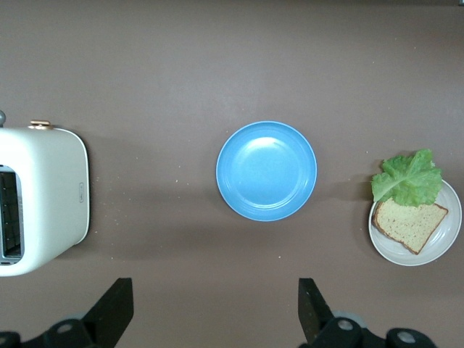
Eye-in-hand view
If the end effector wanted to touch the blue plate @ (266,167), how should it shift along each of its own axes? A rough figure will do.
3 inches right, then 2 inches up, then 16 inches forward

which way to nudge the arm for the toaster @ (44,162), left or right
left

How far ahead of the fingertips is the toaster, measured along the gripper's pointing direction? A rough figure will do.
10 inches

Check the wrist cam and decide if the hand goes up or down to aim at the toaster.
up

